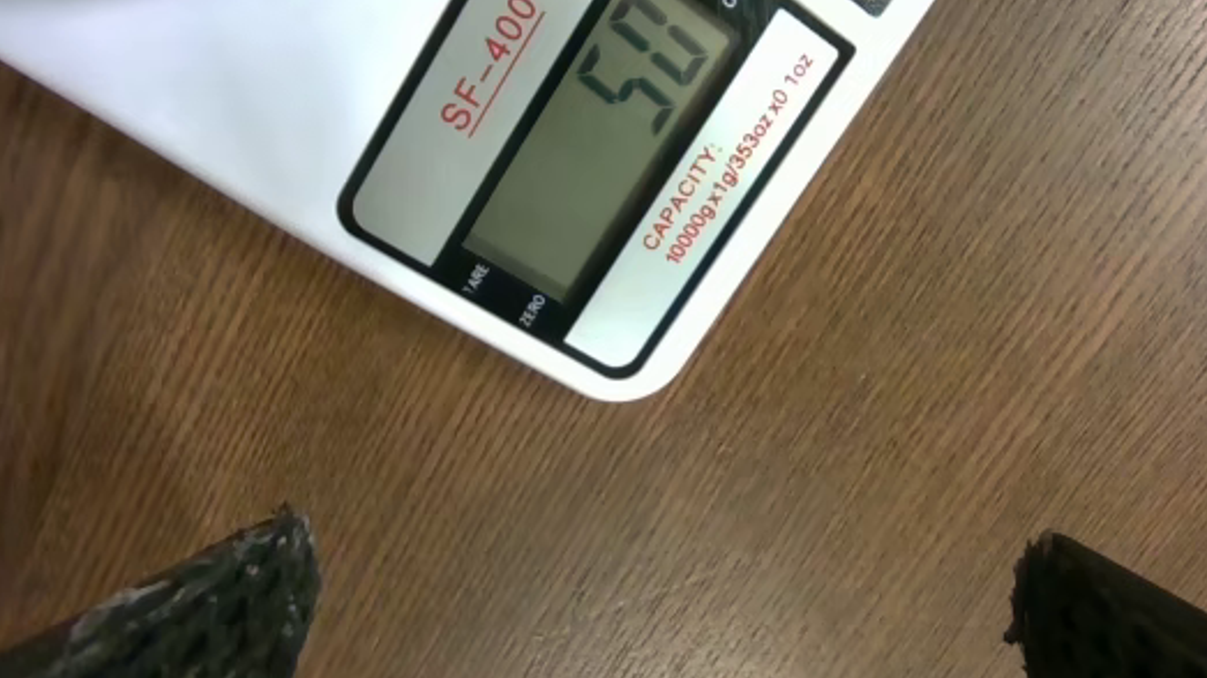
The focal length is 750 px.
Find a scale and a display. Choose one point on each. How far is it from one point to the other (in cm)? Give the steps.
Scale: at (522, 84), depth ≈ 11.5 cm
Display: at (649, 58), depth ≈ 11.7 cm
Difference across the image ≈ 2.0 cm
Depth difference = 11.7 - 11.5 = 0.2 cm
Total distance = √(difference across the image² + depth difference²) = √(2.0² + 0.2²) = 2.0 cm
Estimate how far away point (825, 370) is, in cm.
14.9
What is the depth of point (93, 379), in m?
0.144
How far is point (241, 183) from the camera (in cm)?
11.4
